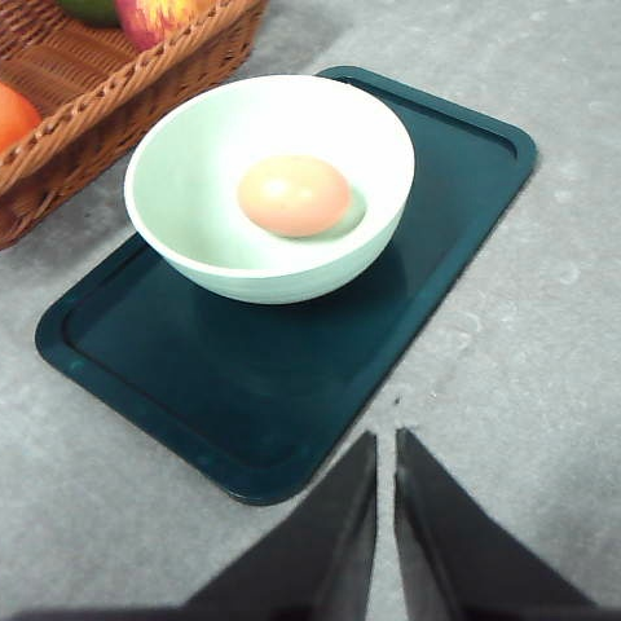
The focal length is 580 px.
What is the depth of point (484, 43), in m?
0.43
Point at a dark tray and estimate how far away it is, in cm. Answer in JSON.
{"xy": [251, 388], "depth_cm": 27.5}
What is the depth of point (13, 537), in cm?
24.4
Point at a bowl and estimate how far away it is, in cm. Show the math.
Position in the image: (188, 164)
Opposite edges: (140, 143), (396, 225)
Apparent span = √((396 − 140)² + (225 − 143)²) = 269 px
Real span ≈ 12.5 cm
Depth = focal length × real span ÷ apparent span = 580 × 12.5 ÷ 269 = 27.0 cm
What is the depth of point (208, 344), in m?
0.29
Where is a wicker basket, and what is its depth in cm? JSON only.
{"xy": [98, 93], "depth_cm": 30.2}
